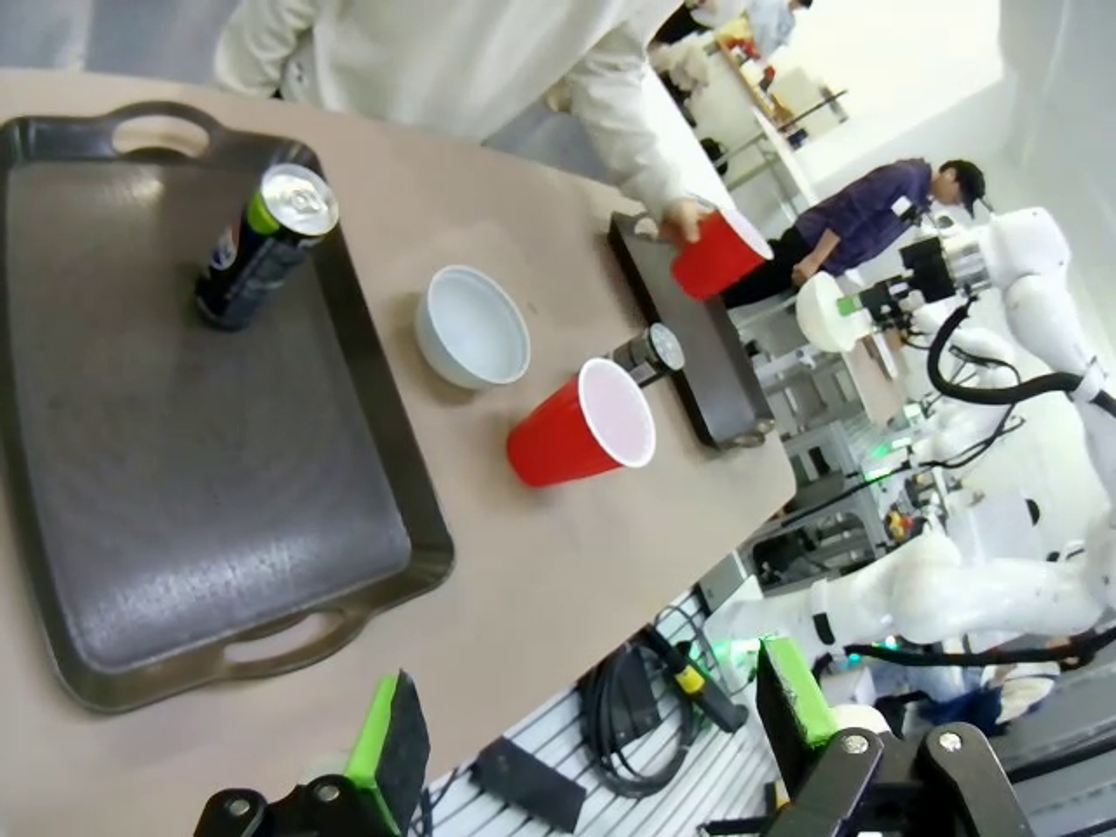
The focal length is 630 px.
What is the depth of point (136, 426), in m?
0.32
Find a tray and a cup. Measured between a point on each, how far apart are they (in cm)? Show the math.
Tray: pixel (215, 487), depth: about 34.5 cm
Cup: pixel (595, 428), depth: about 50.1 cm
Difference across the image: about 24.0 cm
Depth difference = 50.1 - 34.5 = 15.6 cm
Total distance = sqrt(difference across the image^2 + depth difference^2) = sqrt(24.0^2 + 15.6^2) = 28.6 cm
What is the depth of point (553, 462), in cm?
52.9
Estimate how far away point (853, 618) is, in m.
0.87
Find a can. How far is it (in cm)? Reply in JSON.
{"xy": [288, 213], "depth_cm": 31.8}
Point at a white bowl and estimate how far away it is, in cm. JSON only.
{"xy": [475, 340], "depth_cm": 57.3}
